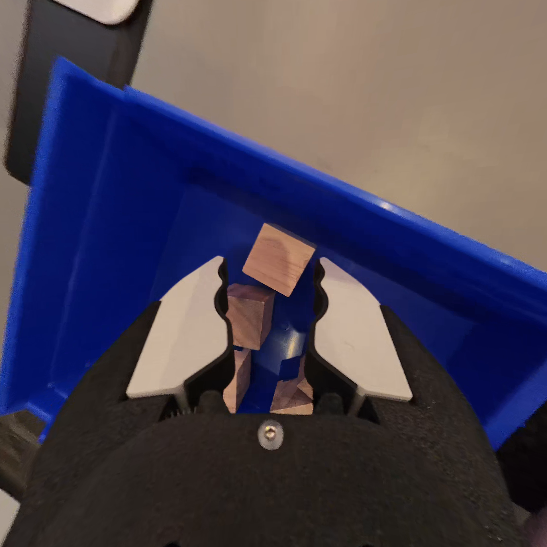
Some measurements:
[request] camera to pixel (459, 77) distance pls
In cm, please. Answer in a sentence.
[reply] In this image, the depth of pixel (459, 77) is roughly 15.1 cm.
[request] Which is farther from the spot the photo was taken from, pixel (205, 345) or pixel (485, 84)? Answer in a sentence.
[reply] Depth comparison of pixel (205, 345) and pixel (485, 84): the farther is pixel (485, 84).
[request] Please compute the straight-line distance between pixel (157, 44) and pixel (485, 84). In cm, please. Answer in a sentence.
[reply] The straight-line distance between pixel (157, 44) and pixel (485, 84) is 24.3 cm.
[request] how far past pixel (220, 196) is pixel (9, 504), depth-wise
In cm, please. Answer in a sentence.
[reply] The depth of pixel (9, 504) exceeds that of pixel (220, 196) by 137.6 cm.
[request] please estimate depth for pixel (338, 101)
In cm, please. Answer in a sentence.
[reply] Measured from the camera, pixel (338, 101) is 16.8 cm away.
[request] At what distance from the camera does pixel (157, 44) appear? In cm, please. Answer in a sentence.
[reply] From where the picture was taken, pixel (157, 44) is about 18.7 cm away.
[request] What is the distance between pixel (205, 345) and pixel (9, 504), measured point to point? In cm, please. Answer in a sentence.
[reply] A string stretched from pixel (205, 345) to pixel (9, 504) would measure 280.9 cm.
